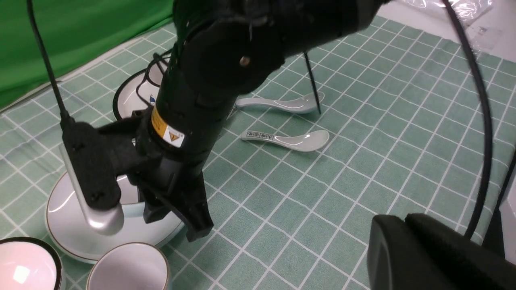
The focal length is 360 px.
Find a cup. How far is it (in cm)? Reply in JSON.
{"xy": [131, 268], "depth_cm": 37.3}
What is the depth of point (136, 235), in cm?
43.1
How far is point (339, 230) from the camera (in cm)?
45.6
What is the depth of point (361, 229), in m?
0.458
